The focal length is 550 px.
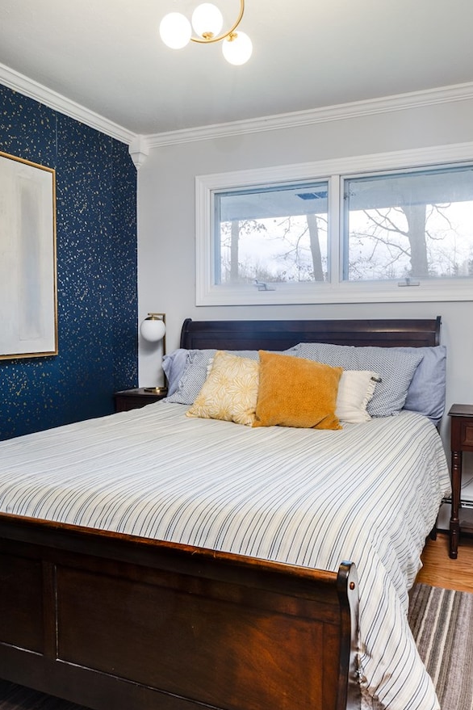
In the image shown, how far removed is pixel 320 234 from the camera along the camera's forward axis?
3.64 metres

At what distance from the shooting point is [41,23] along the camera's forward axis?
8.15 feet

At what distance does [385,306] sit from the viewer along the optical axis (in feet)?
11.2

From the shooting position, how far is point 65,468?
5.90ft

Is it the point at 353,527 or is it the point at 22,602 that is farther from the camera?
the point at 22,602

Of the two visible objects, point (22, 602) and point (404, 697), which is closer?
point (404, 697)

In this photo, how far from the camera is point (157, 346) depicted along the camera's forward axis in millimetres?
4117

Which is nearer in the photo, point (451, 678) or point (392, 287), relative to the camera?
point (451, 678)

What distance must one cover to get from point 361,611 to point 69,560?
2.56ft

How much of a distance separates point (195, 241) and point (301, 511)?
2.87 m

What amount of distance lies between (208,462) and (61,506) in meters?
0.51

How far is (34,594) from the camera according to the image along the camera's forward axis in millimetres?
1564

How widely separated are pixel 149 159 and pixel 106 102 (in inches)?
28.0

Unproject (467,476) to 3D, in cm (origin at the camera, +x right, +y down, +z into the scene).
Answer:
(137, 72, 324)

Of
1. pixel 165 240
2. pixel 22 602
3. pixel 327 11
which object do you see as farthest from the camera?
pixel 165 240

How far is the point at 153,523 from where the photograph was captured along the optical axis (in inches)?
56.6

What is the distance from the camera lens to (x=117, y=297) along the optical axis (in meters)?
3.92

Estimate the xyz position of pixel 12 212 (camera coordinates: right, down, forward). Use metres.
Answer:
(-1.22, -0.78, 3.01)

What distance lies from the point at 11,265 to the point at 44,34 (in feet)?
3.80

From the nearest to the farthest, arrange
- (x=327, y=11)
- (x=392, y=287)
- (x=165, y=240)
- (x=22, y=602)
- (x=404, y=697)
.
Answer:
(x=404, y=697)
(x=22, y=602)
(x=327, y=11)
(x=392, y=287)
(x=165, y=240)

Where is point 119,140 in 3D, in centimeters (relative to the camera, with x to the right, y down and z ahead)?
(-83, -152, 390)

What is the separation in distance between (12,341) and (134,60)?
162 cm

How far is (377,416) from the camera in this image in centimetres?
287
